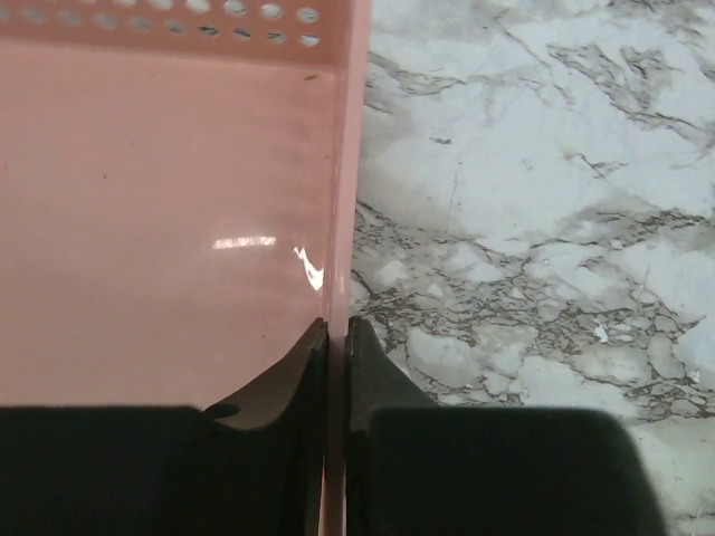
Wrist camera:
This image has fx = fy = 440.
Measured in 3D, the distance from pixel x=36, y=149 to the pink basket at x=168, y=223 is 3.1 in.
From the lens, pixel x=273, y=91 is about 8.7 in away.
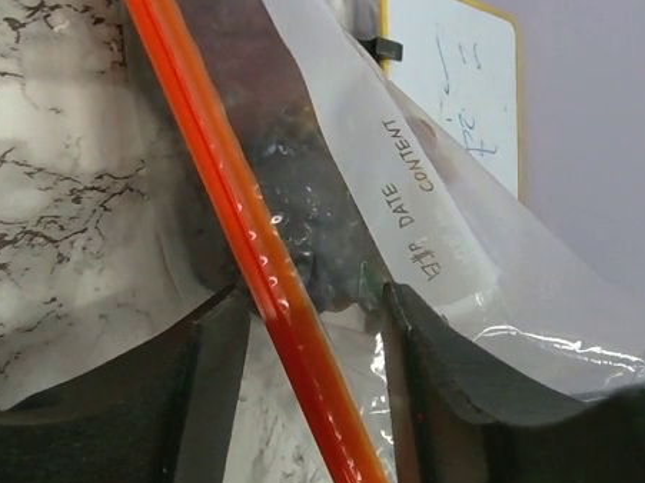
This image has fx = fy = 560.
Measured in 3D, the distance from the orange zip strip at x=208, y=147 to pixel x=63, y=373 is 2.7 in.
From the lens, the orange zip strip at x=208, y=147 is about 5.4 in away.
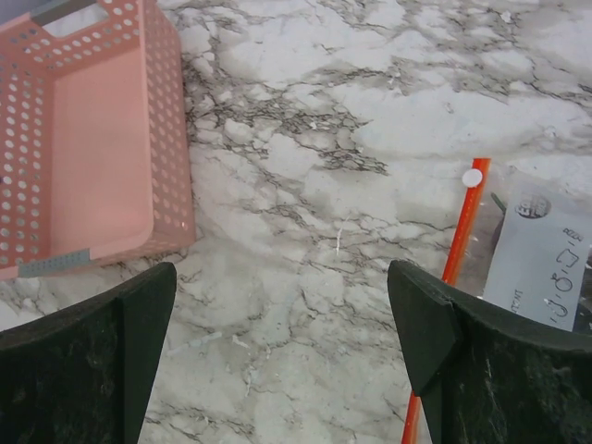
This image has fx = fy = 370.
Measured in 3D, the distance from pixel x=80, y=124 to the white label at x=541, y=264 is 20.0 in.
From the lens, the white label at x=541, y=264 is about 9.4 in away.
